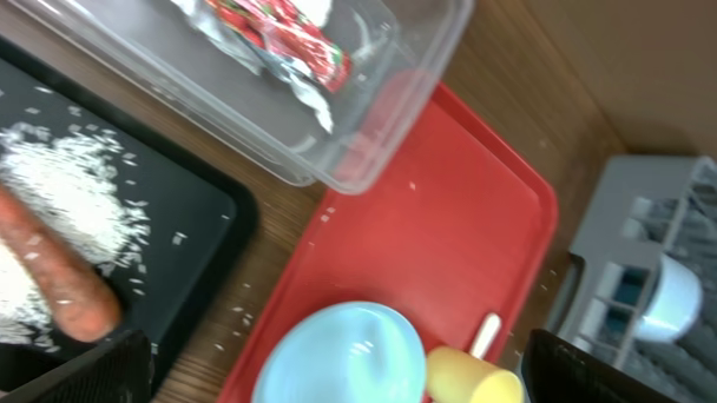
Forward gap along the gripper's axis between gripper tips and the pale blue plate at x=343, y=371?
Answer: 20.1 cm.
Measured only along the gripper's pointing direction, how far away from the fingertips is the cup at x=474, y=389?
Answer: About 17.1 cm, forward only.
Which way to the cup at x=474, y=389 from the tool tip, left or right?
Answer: For the cup at x=474, y=389, it's right.
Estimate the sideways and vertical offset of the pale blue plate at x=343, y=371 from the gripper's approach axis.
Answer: The gripper should go 0.4 cm to the right and 23.7 cm down.
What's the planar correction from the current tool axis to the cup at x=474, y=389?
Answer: The in-plane displacement from the gripper axis to the cup at x=474, y=389 amounts to 12.3 cm to the right and 22.6 cm down.
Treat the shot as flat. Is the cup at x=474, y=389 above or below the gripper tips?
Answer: The cup at x=474, y=389 appears below the gripper tips in the shot.
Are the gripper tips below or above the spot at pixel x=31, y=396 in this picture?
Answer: In the picture, the gripper tips are above the spot at pixel x=31, y=396.
